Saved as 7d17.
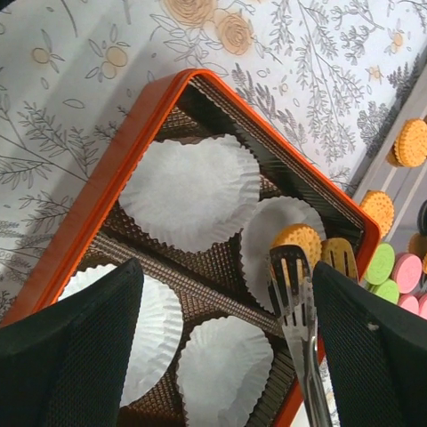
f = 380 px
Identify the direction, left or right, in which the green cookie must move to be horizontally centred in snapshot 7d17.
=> Left
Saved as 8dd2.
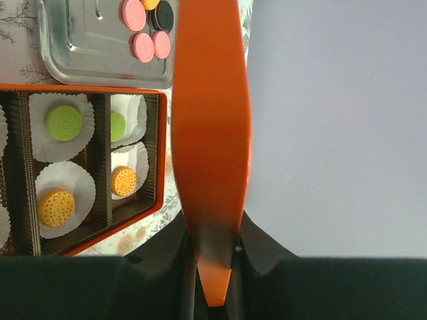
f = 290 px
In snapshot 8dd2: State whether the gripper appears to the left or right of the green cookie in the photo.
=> Right
